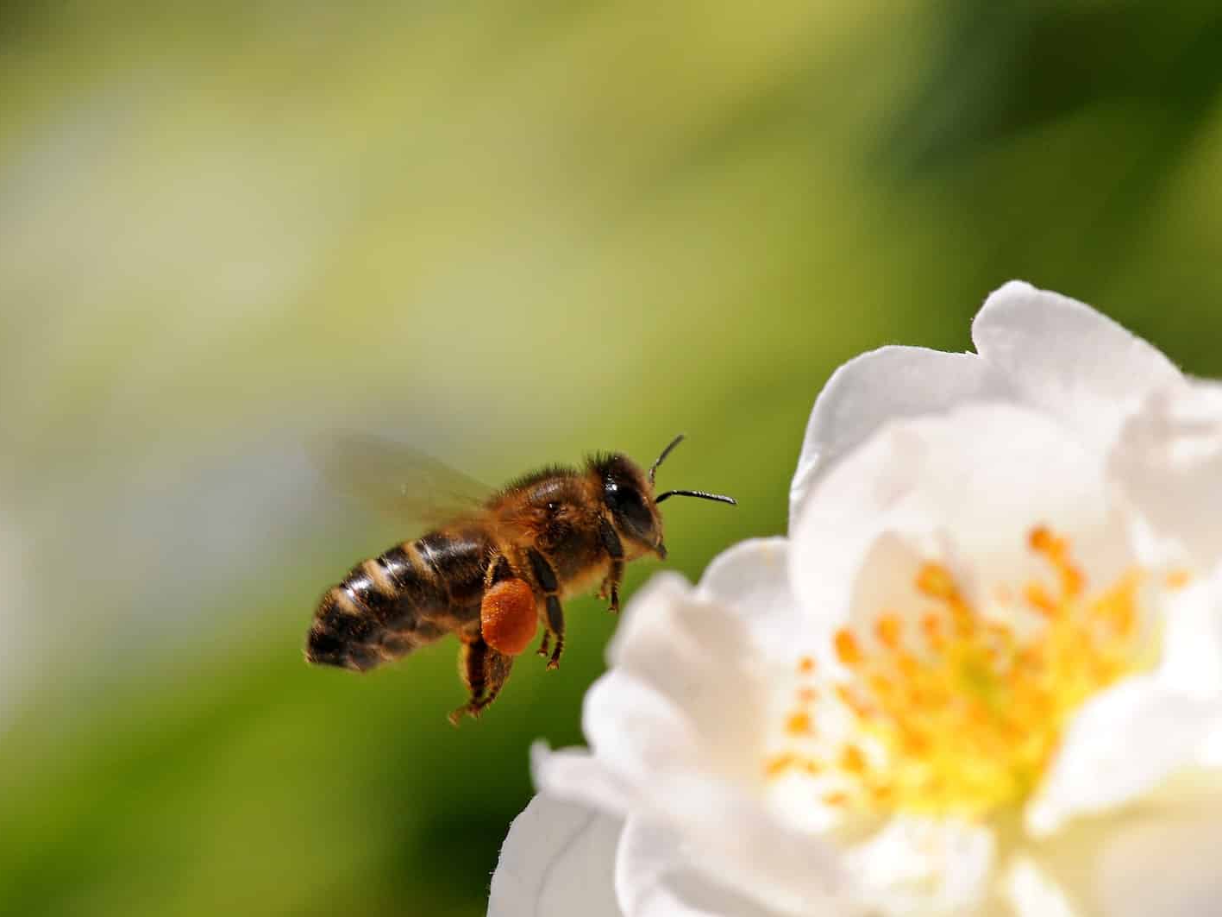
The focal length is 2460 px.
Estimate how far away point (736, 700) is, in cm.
6.1
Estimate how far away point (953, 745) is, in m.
0.060
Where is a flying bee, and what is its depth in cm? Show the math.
Position in the image: (494, 567)
Endpoints: (308, 645), (734, 500)
Size in the image = sqrt((734 - 308)^2 + (645 - 500)^2) = 450 px
Real size ≈ 1.5 cm
Depth = focal length * real size / size in the image = 2460 * 1.5 / 450 = 8.2 cm
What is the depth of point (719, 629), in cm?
6.1
